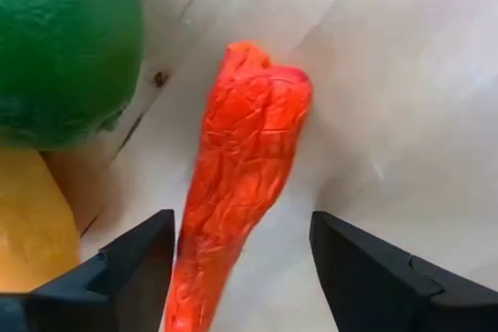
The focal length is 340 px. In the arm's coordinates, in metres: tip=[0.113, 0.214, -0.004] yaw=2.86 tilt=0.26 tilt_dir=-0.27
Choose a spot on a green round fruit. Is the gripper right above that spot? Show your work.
Green round fruit: at (3, 53)
Spot straight below the gripper: (249, 227)
Offset right in the image ~ -0.037 m
Offset up in the image ~ 0.054 m
Image right, in the arm's axes = (cos(yaw), sin(yaw)) = (cos(2.86), sin(2.86)) = (-0.961, 0.278)
Image up, in the arm's axes = (-sin(yaw), cos(yaw)) = (-0.278, -0.961)
Move = offset right * image right + offset up * image up = -0.037 * (-0.961, 0.278) + 0.054 * (-0.278, -0.961) = (0.021, -0.062) m
Target = tip + move = (0.113, 0.214) + (0.021, -0.062) = (0.134, 0.152) m
Length of the move = sqrt(0.021**2 + (-0.062)**2) = 0.065 m
Lined up (within 0.02 m)? 0.065 >= 0.02, so no
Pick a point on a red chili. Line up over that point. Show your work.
Red chili: at (237, 186)
Spot straight below the gripper: (249, 227)
Offset right in the image ~ -0.002 m
Offset up in the image ~ 0.018 m
Image right, in the arm's axes = (cos(yaw), sin(yaw)) = (cos(2.86), sin(2.86)) = (-0.961, 0.278)
Image up, in the arm's axes = (-sin(yaw), cos(yaw)) = (-0.278, -0.961)
Move = offset right * image right + offset up * image up = -0.002 * (-0.961, 0.278) + 0.018 * (-0.278, -0.961) = (-0.003, -0.018) m
Target = tip + move = (0.113, 0.214) + (-0.003, -0.018) = (0.110, 0.196) m
Length of the move = sqrt((-0.003)**2 + (-0.018)**2) = 0.018 m
Lined up before moving (within 0.02 m)? 0.018 < 0.02, so yes
